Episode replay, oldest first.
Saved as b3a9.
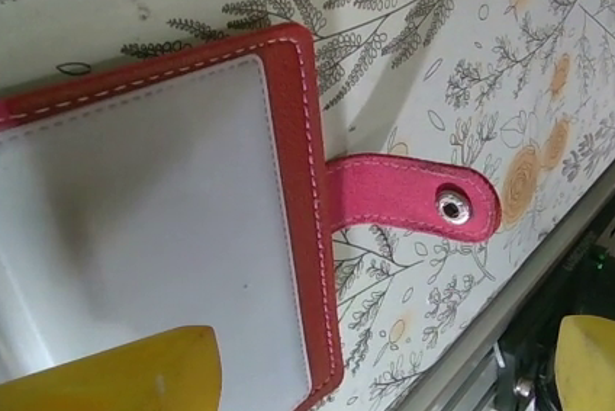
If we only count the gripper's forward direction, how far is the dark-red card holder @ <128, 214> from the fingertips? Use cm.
1.4 cm
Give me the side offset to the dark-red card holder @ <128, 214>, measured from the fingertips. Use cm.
left 4.5 cm
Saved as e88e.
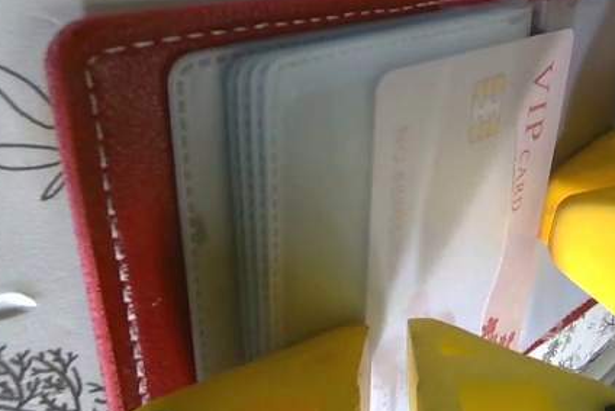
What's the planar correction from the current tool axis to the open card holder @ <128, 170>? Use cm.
left 3.0 cm and up 4.1 cm
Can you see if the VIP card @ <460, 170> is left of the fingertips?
no
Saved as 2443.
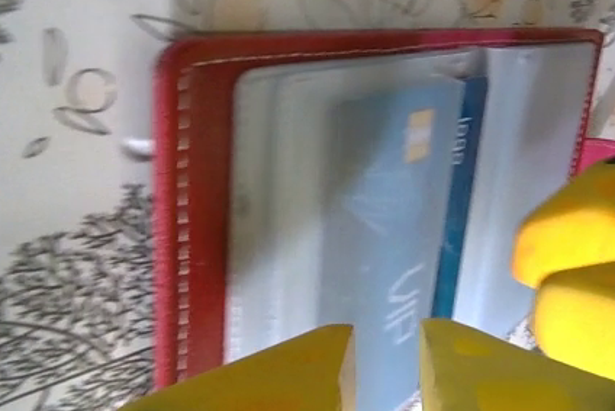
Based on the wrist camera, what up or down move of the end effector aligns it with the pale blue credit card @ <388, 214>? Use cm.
up 0.7 cm
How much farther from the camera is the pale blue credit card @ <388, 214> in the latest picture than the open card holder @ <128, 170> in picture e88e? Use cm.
5.4 cm
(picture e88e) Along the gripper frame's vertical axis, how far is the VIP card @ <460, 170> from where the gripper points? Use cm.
up 2.4 cm
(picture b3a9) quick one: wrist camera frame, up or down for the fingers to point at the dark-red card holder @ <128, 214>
up
